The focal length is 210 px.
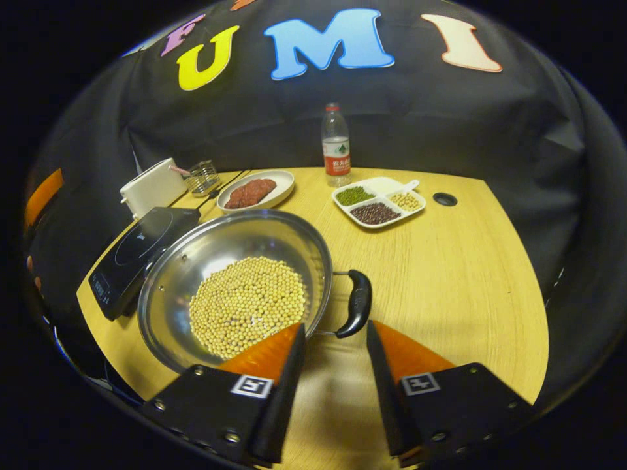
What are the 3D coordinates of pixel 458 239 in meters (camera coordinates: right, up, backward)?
(0.238, -0.007, -0.286)

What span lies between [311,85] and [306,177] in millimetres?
305

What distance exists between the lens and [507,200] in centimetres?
40.3

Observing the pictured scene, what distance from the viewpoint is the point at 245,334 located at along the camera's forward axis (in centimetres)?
21.2

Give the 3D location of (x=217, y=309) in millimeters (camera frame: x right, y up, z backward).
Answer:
(-130, -111, -243)

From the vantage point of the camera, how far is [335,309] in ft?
0.78

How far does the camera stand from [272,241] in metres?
0.30

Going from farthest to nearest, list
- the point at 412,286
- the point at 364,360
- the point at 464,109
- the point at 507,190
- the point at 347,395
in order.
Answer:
the point at 507,190 → the point at 464,109 → the point at 412,286 → the point at 364,360 → the point at 347,395

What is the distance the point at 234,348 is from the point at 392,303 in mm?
200

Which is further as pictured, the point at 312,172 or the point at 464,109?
the point at 312,172

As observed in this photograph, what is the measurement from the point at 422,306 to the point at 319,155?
52.0 centimetres

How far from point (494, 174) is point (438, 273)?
0.42 metres

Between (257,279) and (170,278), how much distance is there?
143mm

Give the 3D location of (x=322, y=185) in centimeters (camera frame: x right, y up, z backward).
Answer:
(2.0, 13.7, -50.0)

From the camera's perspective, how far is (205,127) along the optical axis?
23.44 inches

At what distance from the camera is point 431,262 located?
0.27 m

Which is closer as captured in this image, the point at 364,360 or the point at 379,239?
the point at 364,360

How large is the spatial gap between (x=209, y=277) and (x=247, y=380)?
260 mm

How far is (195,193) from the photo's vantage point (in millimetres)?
579

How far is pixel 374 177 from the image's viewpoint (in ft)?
1.62

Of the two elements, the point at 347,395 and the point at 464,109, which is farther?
the point at 464,109

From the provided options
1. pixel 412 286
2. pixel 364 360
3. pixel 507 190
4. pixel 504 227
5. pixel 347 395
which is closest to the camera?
pixel 347 395

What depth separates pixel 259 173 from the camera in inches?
21.96
